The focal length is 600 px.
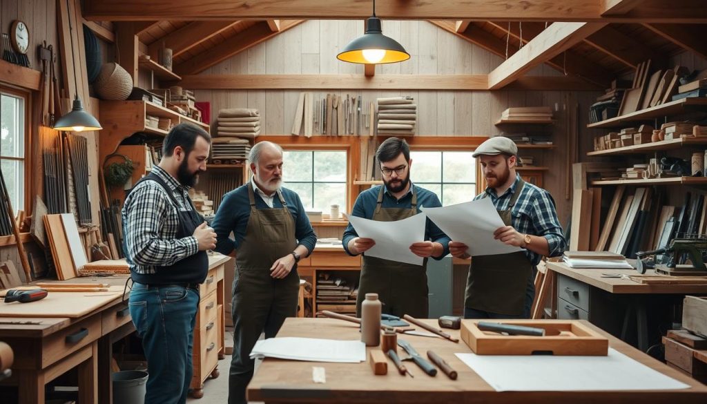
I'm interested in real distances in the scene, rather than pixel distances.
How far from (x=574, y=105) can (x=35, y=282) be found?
600cm

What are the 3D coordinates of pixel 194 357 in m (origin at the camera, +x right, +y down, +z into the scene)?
(-1.17, 1.14, 4.43)

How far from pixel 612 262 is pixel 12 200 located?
4.26 meters

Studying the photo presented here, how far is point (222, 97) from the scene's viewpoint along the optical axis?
7262 millimetres

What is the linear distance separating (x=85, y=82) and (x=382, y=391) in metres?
3.86

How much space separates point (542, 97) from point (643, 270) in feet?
11.9

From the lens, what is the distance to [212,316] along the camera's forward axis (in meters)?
4.85

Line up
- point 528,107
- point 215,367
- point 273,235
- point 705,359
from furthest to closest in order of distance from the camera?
1. point 528,107
2. point 215,367
3. point 273,235
4. point 705,359

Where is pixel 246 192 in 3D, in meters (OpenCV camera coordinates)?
(-0.62, -0.06, 3.52)

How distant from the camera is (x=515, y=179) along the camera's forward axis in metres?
3.14

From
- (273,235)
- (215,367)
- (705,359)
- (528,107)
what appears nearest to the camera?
(705,359)

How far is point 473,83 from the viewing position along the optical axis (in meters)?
7.19

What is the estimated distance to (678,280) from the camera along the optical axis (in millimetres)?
3691

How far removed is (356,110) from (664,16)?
3.62m

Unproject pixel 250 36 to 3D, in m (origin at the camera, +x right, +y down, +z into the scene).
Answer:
(-1.21, -1.95, 7.12)

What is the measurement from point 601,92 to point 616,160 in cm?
90

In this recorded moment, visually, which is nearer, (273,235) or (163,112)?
(273,235)

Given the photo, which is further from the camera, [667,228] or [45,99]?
[667,228]

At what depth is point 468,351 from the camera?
2.07 m

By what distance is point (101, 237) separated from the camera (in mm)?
4711

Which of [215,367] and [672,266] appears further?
[215,367]

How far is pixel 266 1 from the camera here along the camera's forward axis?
4.44 metres

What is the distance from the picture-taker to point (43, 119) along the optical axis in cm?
399
